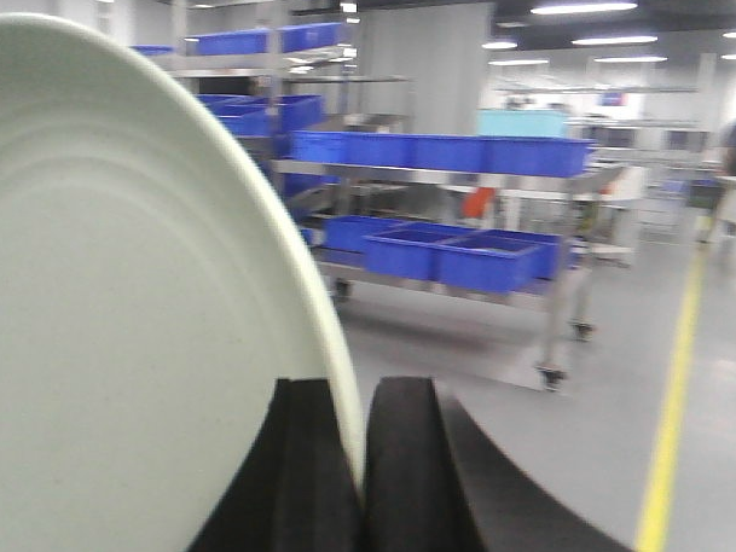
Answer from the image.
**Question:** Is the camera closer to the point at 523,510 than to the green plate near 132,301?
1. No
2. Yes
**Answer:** 2

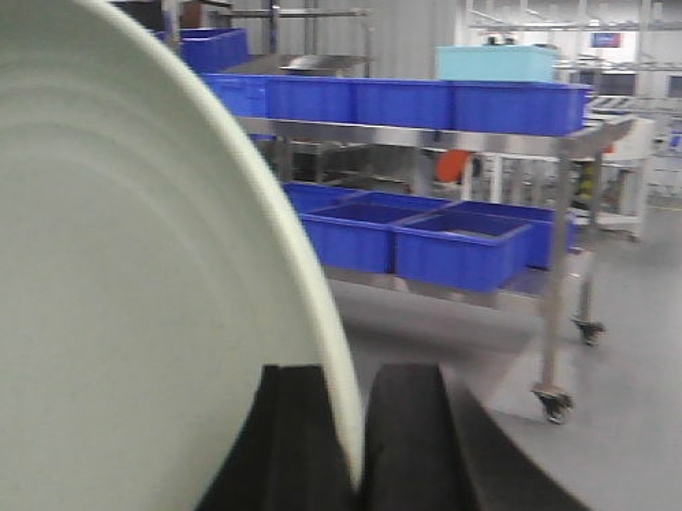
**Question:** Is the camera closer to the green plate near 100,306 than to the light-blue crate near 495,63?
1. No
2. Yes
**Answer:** 2

